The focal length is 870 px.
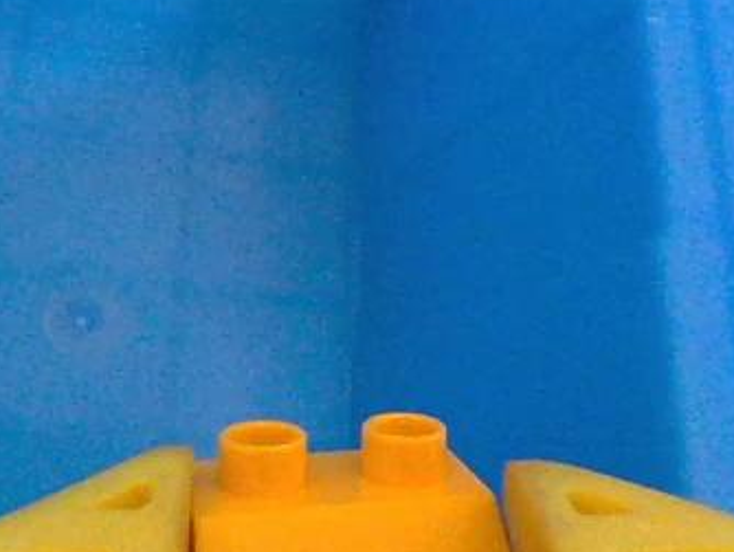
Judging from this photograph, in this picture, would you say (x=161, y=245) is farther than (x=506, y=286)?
Yes

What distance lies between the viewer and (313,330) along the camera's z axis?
20.6cm

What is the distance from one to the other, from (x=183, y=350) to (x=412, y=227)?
0.06 metres

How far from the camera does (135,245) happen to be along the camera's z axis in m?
0.20

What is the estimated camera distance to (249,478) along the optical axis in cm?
8.5

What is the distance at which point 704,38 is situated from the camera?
12.4cm

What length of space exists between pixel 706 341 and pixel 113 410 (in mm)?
125

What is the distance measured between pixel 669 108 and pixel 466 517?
0.07 meters

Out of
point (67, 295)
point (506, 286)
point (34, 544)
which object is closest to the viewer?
point (34, 544)

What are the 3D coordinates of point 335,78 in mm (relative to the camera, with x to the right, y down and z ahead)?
(-8, -52, 221)

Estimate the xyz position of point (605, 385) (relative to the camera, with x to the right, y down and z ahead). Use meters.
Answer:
(0.033, 0.015, 0.122)

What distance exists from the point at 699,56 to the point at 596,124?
18 millimetres

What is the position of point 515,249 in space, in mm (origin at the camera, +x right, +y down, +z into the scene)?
(25, -5, 147)

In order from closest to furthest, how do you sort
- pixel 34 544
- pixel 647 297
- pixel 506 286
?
pixel 34 544
pixel 647 297
pixel 506 286

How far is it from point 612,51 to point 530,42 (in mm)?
23

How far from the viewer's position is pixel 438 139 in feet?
0.58

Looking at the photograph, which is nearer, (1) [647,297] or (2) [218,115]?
(1) [647,297]

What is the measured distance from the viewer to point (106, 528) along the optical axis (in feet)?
0.25

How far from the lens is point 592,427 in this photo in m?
0.12

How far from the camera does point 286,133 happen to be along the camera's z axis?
0.21 metres

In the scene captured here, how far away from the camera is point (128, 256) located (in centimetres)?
19.4

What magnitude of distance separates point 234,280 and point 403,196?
0.04 meters
